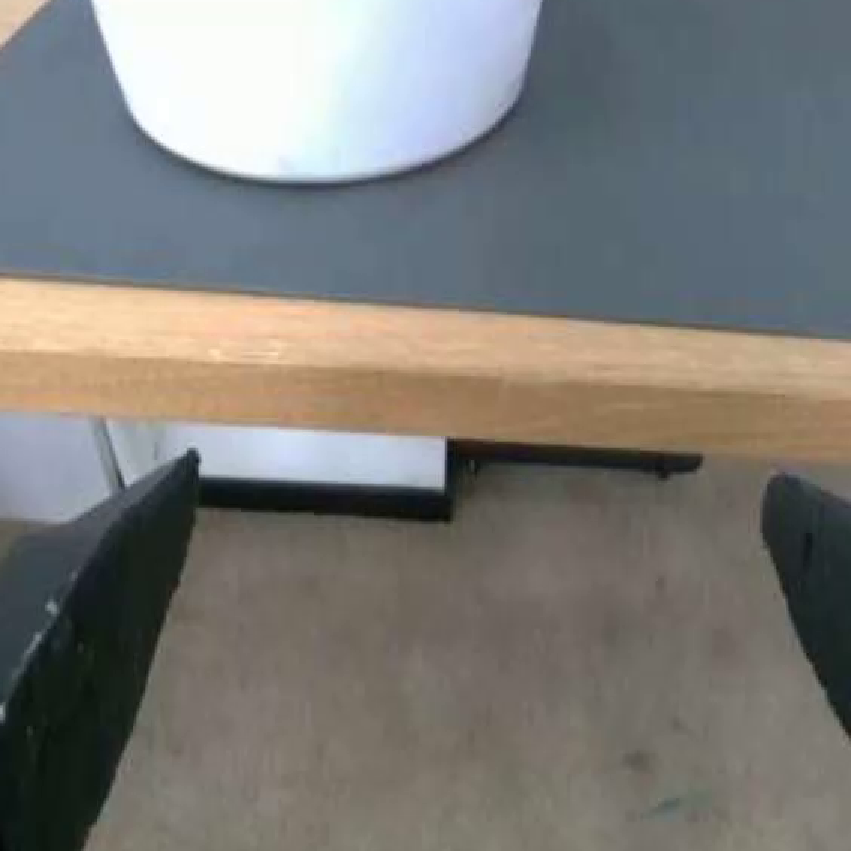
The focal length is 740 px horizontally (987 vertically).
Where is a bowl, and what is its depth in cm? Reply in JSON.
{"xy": [317, 58], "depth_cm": 27.7}
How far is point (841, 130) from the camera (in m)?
0.329
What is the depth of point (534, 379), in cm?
25.7
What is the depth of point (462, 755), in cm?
101.5
